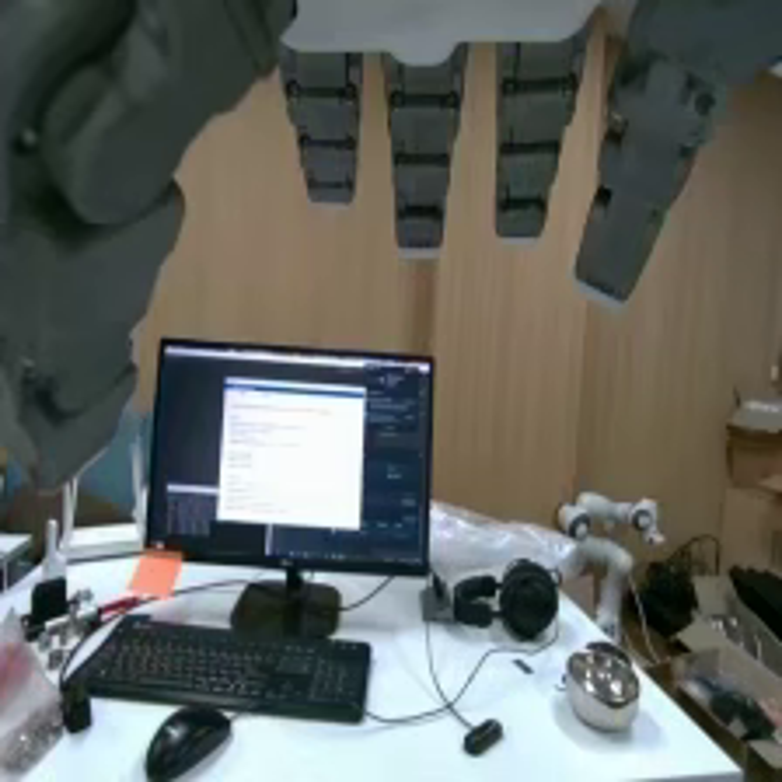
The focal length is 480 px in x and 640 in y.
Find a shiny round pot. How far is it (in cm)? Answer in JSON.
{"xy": [602, 689], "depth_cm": 72.1}
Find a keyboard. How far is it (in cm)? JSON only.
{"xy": [228, 668], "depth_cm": 74.8}
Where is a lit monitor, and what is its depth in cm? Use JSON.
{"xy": [291, 459], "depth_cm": 92.6}
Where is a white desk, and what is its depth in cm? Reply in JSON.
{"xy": [410, 741], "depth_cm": 66.1}
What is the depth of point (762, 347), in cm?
297.9
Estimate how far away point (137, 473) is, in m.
1.160
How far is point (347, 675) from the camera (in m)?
0.754
